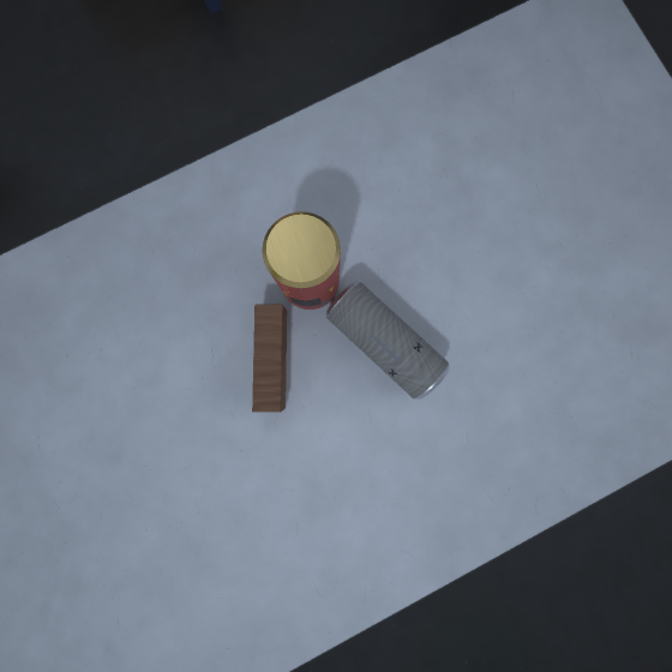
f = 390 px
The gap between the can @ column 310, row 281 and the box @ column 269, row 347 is 0.009 metres.
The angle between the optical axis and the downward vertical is 5°.
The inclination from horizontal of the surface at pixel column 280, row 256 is 0°.
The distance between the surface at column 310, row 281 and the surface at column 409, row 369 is 0.138 metres.
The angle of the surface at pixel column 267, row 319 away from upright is 90°.
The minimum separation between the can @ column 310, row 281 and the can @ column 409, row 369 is 0.008 metres.
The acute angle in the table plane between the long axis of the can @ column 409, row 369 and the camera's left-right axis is 43°.
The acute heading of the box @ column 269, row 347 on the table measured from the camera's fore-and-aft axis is 2°.
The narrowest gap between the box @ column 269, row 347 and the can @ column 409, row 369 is 0.045 metres.
